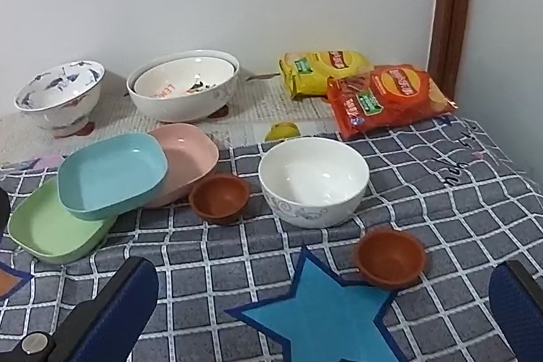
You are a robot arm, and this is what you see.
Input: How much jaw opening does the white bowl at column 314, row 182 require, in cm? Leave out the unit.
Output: 12.0
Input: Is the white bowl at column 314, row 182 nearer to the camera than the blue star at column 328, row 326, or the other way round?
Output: blue star
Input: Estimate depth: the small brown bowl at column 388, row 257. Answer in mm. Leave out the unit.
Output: 395
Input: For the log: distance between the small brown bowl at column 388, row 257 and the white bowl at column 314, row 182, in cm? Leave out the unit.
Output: 13.4
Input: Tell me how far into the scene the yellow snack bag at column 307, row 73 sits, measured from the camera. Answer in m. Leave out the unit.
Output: 0.665
